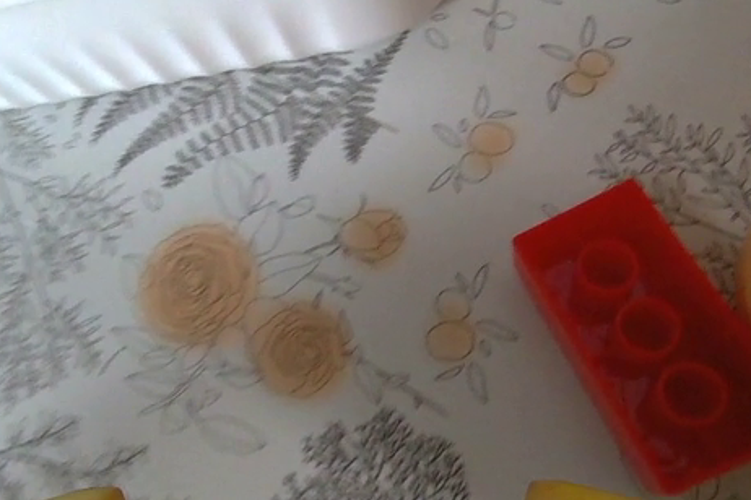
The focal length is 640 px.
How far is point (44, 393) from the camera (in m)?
0.20
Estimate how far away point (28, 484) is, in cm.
19.4
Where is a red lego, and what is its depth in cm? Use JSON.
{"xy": [691, 396], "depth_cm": 13.2}
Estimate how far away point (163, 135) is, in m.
0.22
